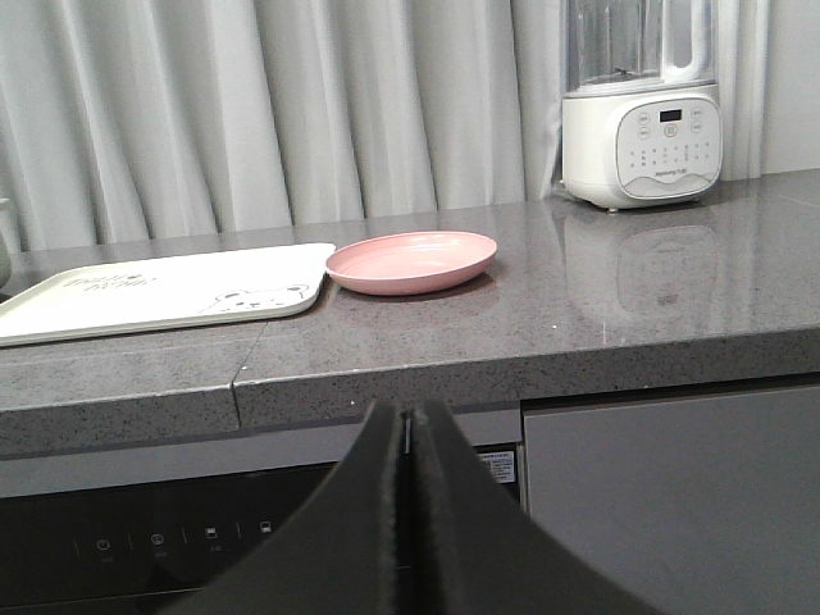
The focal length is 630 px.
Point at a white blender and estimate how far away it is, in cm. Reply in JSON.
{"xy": [642, 114], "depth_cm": 86.3}
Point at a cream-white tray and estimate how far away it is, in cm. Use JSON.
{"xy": [263, 282], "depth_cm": 75.8}
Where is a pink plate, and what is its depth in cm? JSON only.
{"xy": [408, 263], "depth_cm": 76.3}
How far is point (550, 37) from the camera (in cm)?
103.5
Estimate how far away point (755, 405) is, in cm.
52.3
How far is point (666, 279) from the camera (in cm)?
63.4
